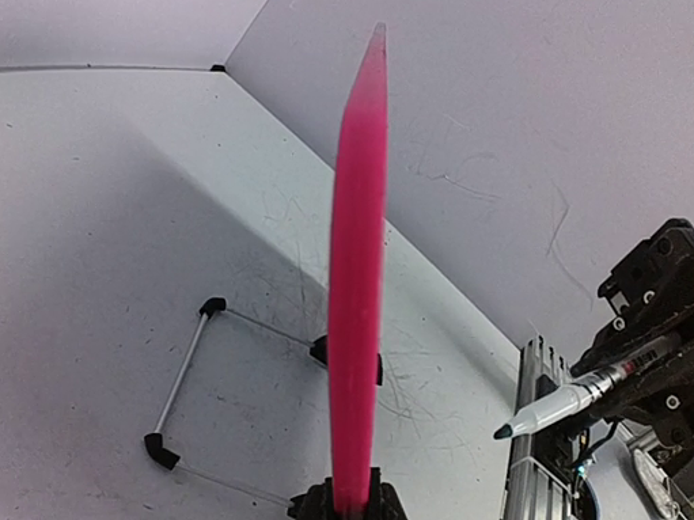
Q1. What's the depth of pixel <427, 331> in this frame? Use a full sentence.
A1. The z-distance from the camera to pixel <427, 331> is 57.7 cm.

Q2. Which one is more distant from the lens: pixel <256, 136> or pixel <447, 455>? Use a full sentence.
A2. Checking pixel <256, 136> against pixel <447, 455>, the farther from the camera turns out to be pixel <256, 136>.

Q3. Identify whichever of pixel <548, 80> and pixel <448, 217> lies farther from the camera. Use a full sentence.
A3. In terms of distance to the camera, between pixel <548, 80> and pixel <448, 217> the larger belongs to pixel <448, 217>.

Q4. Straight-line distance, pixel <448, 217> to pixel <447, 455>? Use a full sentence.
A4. Pixel <448, 217> and pixel <447, 455> sit about 41.3 cm from each other.

